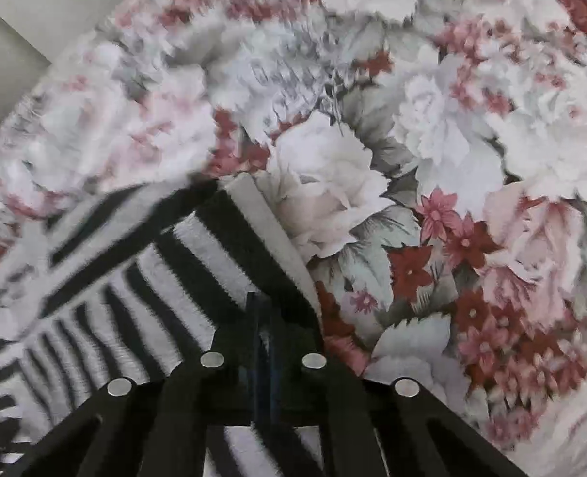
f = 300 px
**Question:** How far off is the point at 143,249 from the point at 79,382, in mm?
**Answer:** 103

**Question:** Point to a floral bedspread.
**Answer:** 457,140

